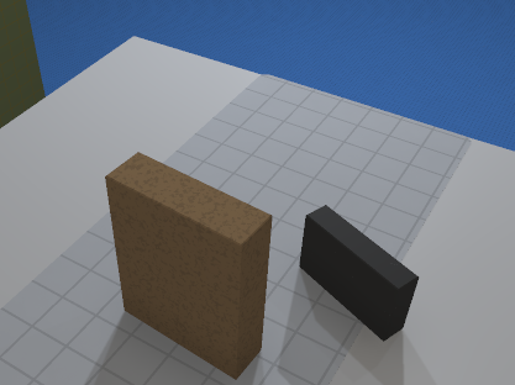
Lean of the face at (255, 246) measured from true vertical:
0 deg
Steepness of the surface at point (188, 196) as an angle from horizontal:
0 deg
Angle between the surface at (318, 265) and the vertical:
0 deg
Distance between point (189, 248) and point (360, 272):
5.6 inches
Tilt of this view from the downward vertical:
49 deg
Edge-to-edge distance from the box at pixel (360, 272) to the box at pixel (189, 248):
3.1 inches
